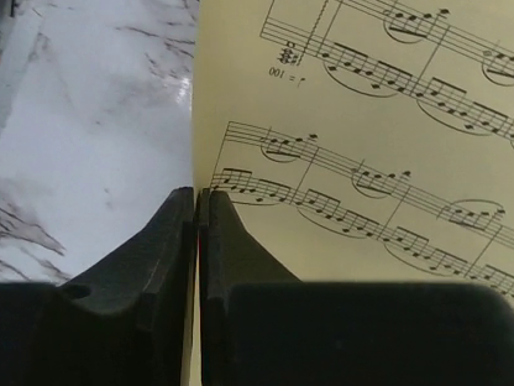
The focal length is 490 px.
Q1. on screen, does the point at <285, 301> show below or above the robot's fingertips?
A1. Below.

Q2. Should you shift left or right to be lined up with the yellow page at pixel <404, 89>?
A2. Right.

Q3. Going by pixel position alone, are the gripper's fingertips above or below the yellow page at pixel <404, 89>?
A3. Below.

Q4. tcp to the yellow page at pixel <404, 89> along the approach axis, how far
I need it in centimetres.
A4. 2.4cm.

